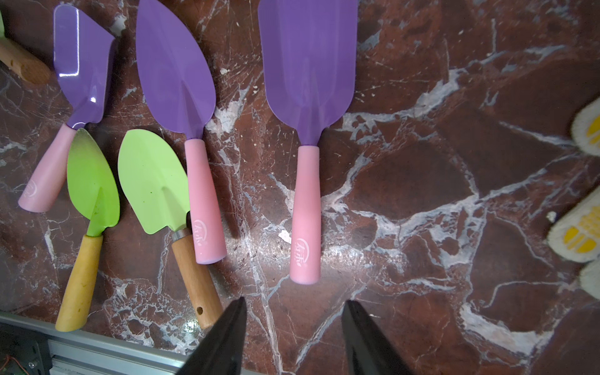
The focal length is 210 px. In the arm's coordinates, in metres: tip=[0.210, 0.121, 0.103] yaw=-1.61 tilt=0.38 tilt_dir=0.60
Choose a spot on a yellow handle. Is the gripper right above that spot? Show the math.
Yellow handle: pixel (82, 281)
Going straight down, the gripper lands at: (316, 243)
Offset right in the image ≈ -0.260 m
Offset up in the image ≈ -0.069 m
Image right, in the arm's axes = (cos(yaw), sin(yaw)) = (cos(-1.61), sin(-1.61)) = (-0.039, -0.999)
Image up, in the arm's axes = (-sin(yaw), cos(yaw)) = (0.999, -0.039)
Move = offset right * image right + offset up * image up = -0.260 * (-0.039, -0.999) + (-0.069) * (0.999, -0.039) = (-0.059, 0.262) m
Target = tip + move = (0.210, 0.121) + (-0.059, 0.262) = (0.151, 0.383) m
Distance to move = sqrt((-0.059)^2 + 0.262^2) = 0.269 m
Lined up (within 0.02 m)? 0.269 >= 0.02, so no
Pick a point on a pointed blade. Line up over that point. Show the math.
Pointed blade: pixel (172, 64)
Going straight down, the gripper lands at: (316, 243)
Offset right in the image ≈ -0.133 m
Offset up in the image ≈ 0.136 m
Image right, in the arm's axes = (cos(yaw), sin(yaw)) = (cos(-1.61), sin(-1.61)) = (-0.039, -0.999)
Image up, in the arm's axes = (-sin(yaw), cos(yaw)) = (0.999, -0.039)
Move = offset right * image right + offset up * image up = -0.133 * (-0.039, -0.999) + 0.136 * (0.999, -0.039) = (0.141, 0.128) m
Target = tip + move = (0.210, 0.121) + (0.141, 0.128) = (0.351, 0.249) m
Distance to move = sqrt(0.141^2 + 0.128^2) = 0.190 m
Already lined up (within 0.02 m)? 0.190 >= 0.02, so no
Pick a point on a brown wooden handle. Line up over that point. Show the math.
Brown wooden handle: pixel (195, 275)
Going straight down, the gripper lands at: (316, 243)
Offset right in the image ≈ -0.112 m
Offset up in the image ≈ -0.041 m
Image right, in the arm's axes = (cos(yaw), sin(yaw)) = (cos(-1.61), sin(-1.61)) = (-0.039, -0.999)
Image up, in the arm's axes = (-sin(yaw), cos(yaw)) = (0.999, -0.039)
Move = offset right * image right + offset up * image up = -0.112 * (-0.039, -0.999) + (-0.041) * (0.999, -0.039) = (-0.037, 0.113) m
Target = tip + move = (0.210, 0.121) + (-0.037, 0.113) = (0.173, 0.234) m
Distance to move = sqrt((-0.037)^2 + 0.113^2) = 0.119 m
Already lined up (within 0.02 m)? 0.119 >= 0.02, so no
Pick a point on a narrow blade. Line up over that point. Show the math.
Narrow blade: pixel (85, 74)
Going straight down, the gripper lands at: (316, 243)
Offset right in the image ≈ -0.238 m
Offset up in the image ≈ 0.136 m
Image right, in the arm's axes = (cos(yaw), sin(yaw)) = (cos(-1.61), sin(-1.61)) = (-0.039, -0.999)
Image up, in the arm's axes = (-sin(yaw), cos(yaw)) = (0.999, -0.039)
Move = offset right * image right + offset up * image up = -0.238 * (-0.039, -0.999) + 0.136 * (0.999, -0.039) = (0.145, 0.232) m
Target = tip + move = (0.210, 0.121) + (0.145, 0.232) = (0.355, 0.353) m
Distance to move = sqrt(0.145^2 + 0.232^2) = 0.274 m
Already lined up (within 0.02 m)? 0.274 >= 0.02, so no
